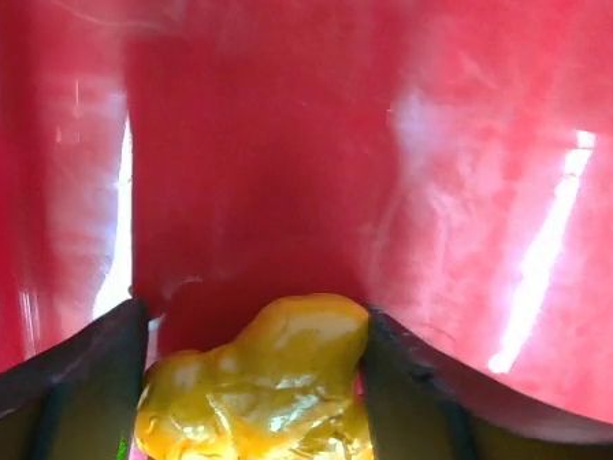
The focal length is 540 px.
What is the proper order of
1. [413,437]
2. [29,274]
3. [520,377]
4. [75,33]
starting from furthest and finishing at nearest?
[520,377] → [29,274] → [75,33] → [413,437]

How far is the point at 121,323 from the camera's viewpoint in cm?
11.4

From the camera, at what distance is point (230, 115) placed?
126 millimetres

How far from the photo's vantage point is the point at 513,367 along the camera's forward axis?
0.163 metres

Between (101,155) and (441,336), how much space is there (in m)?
0.105

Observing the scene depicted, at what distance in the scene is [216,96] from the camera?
124 millimetres

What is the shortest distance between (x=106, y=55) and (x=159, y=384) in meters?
0.076

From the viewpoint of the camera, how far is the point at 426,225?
142 mm

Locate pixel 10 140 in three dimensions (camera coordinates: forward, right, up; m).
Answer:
(0.122, -0.071, 0.021)

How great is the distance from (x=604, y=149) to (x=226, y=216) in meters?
0.095

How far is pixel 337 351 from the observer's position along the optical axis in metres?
0.121

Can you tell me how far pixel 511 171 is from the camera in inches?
5.43

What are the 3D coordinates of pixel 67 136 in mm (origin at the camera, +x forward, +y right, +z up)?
(124, -57, 22)

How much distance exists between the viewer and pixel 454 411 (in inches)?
2.94

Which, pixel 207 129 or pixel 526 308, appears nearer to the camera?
pixel 207 129

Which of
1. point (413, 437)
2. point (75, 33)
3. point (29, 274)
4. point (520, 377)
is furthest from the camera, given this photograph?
point (520, 377)

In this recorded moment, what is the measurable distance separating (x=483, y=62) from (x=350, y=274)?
0.200ft

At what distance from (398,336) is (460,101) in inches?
2.24

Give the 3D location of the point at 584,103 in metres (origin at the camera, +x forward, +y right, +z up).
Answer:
(0.132, 0.065, 0.030)

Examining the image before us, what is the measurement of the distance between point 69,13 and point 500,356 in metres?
0.146

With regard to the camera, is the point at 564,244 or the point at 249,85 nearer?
the point at 249,85

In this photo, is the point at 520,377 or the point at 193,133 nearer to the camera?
the point at 193,133

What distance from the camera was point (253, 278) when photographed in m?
0.144
